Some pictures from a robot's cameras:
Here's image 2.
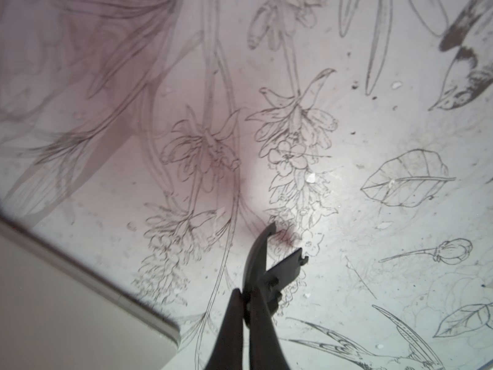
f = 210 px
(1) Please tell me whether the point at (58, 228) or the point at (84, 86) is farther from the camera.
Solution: point at (58, 228)
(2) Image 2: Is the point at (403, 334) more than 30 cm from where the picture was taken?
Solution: no
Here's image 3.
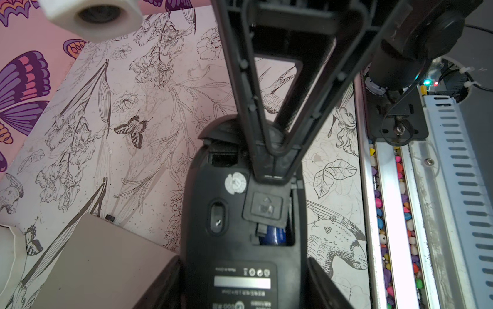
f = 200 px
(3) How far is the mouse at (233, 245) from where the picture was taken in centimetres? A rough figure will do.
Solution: 8
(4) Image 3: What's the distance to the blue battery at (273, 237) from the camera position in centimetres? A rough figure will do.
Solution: 8
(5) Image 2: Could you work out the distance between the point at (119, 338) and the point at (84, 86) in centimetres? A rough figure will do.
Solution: 17
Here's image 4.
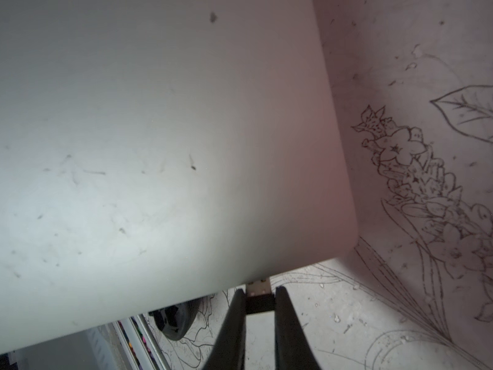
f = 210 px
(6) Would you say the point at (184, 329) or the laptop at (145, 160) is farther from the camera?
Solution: point at (184, 329)
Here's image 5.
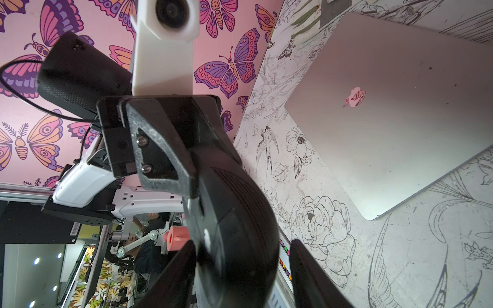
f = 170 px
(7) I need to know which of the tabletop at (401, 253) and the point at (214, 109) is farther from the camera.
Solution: tabletop at (401, 253)
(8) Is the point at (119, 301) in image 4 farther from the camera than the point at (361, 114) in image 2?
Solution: no
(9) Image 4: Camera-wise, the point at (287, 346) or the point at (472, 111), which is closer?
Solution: point at (287, 346)
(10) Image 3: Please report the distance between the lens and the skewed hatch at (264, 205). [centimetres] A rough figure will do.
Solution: 8
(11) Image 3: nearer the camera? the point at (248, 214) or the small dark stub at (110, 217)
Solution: point at (248, 214)
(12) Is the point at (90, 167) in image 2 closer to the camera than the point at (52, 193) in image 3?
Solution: yes
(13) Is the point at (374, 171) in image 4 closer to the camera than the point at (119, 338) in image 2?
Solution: yes
